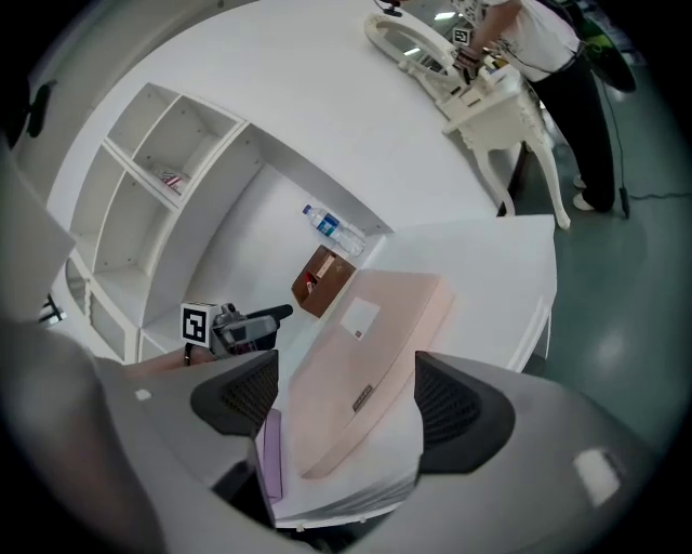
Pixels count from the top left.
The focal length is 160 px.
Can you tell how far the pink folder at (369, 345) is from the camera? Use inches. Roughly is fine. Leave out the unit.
8
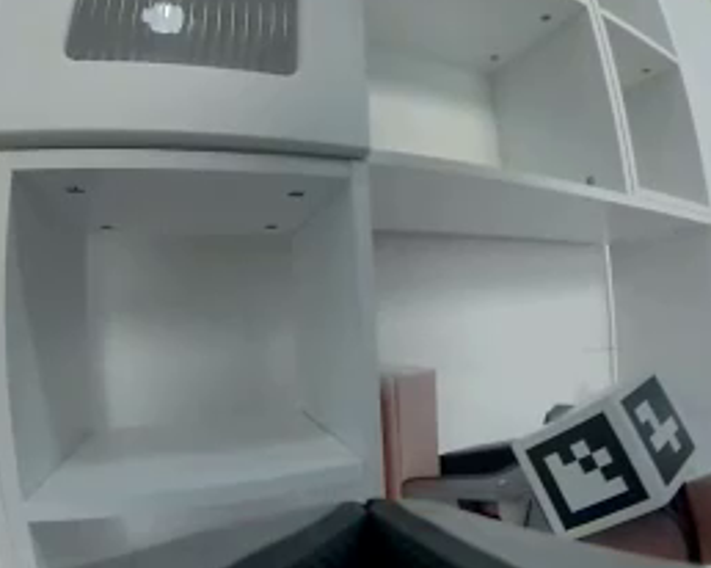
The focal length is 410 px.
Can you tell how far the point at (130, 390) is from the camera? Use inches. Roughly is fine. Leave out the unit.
18
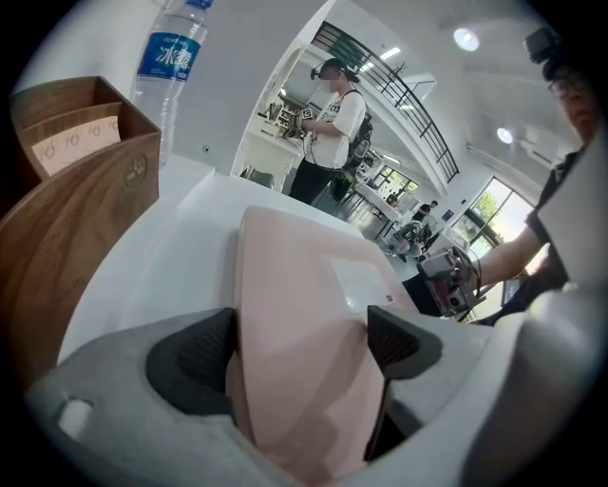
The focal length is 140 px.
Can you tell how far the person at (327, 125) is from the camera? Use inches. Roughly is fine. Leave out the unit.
31
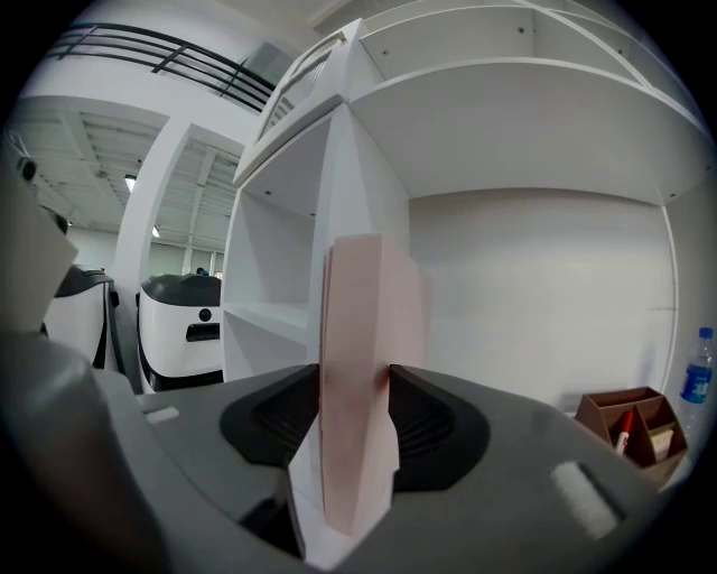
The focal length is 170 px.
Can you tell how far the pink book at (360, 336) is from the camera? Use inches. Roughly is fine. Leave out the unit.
4
